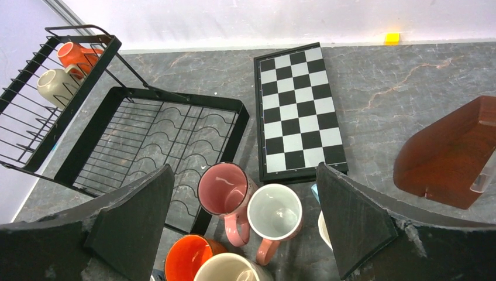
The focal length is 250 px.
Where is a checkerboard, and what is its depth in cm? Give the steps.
Pixel: (300, 141)
Endpoints: (259, 121), (334, 107)
Span in the image = sqrt((334 - 259)^2 + (121 - 107)^2) = 76 px
Physical span ≈ 15.1 cm
Depth = focal length * physical span / span in the image = 250 * 15.1 / 76 = 49.7 cm
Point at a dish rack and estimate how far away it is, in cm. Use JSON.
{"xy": [155, 127], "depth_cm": 63.3}
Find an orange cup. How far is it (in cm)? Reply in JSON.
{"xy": [193, 249], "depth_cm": 43.3}
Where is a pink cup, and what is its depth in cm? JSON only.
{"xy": [228, 187], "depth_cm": 45.8}
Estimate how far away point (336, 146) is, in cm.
45.8
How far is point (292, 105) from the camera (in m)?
0.525
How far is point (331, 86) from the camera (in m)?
0.561
